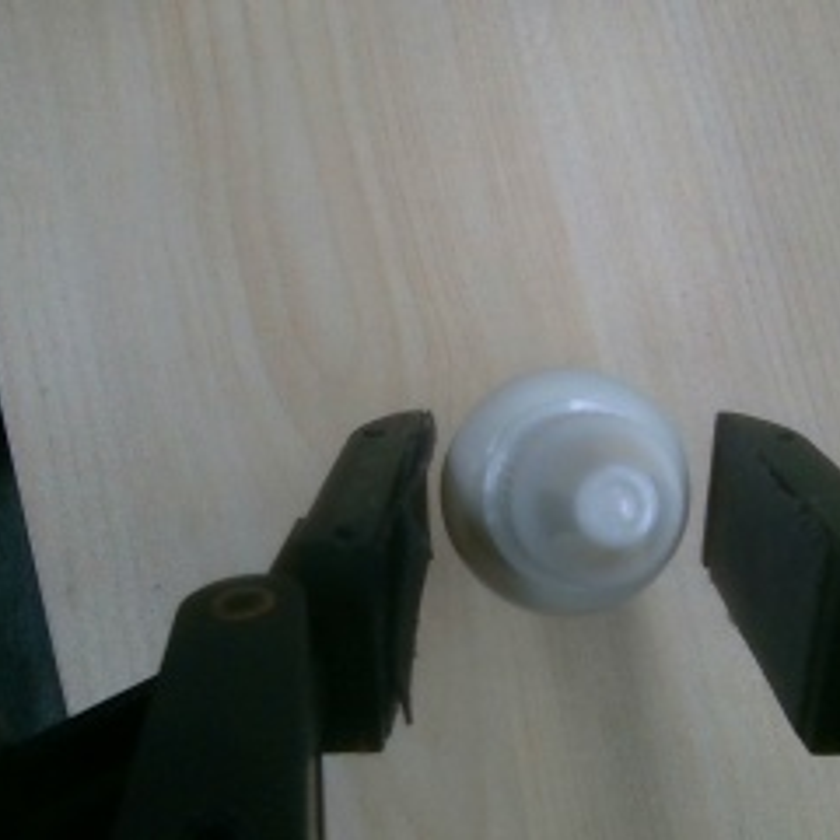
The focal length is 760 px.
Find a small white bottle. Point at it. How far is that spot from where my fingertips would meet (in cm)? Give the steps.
Where the fingertips would meet: pixel (559, 464), depth: about 11.2 cm
Small white bottle: pixel (565, 495), depth: about 8.1 cm
Ahead = object depth - fingertip depth = 8.1 - 11.2 = -3.1 cm
Right of the fingertips: about -0.2 cm
Down from the fingertips: about 0.2 cm
Total distance = sqrt(ahead^2 + right^2 + down^2) = sqrt((-3.1)^2 + (-0.2)^2 + 0.2^2) = 3.1 cm
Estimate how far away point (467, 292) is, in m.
0.14
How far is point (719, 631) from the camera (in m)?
0.14
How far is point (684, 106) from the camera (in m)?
0.15
